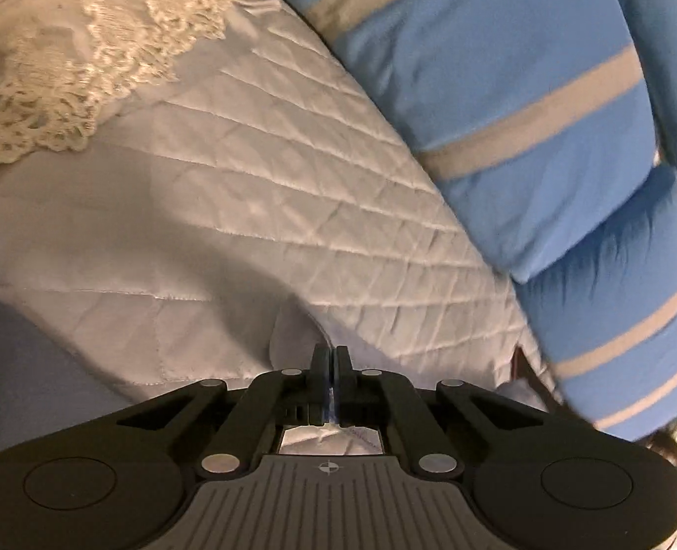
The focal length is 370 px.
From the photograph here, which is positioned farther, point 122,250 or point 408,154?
point 408,154

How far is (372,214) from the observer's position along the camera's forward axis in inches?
12.84

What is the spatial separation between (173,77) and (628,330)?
652 mm

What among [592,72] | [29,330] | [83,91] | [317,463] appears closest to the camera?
[317,463]

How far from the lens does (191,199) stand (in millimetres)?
207

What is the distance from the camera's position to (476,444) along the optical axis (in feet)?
0.225

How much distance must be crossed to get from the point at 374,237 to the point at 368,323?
8.0 cm

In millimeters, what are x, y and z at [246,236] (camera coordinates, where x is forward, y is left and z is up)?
(229, 58, 24)

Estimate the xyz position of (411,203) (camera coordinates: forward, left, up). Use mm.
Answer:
(373, -76, 73)

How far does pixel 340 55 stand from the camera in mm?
341

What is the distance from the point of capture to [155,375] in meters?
0.163

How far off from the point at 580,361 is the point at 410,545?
60.3cm

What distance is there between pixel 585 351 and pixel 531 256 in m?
0.214

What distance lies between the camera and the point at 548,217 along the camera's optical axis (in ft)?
1.271

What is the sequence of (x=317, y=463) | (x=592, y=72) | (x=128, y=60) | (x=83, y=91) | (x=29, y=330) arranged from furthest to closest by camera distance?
1. (x=592, y=72)
2. (x=128, y=60)
3. (x=83, y=91)
4. (x=29, y=330)
5. (x=317, y=463)

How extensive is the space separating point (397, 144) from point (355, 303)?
201mm

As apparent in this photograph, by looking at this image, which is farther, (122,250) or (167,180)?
(167,180)

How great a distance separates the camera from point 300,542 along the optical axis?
4.1 centimetres

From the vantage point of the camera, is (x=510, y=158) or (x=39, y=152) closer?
(x=39, y=152)

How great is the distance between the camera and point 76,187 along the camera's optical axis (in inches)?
6.13

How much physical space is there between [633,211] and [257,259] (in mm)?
491

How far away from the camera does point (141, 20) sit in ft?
0.611

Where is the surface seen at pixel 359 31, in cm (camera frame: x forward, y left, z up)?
(30.7, -2.3, 24.0)
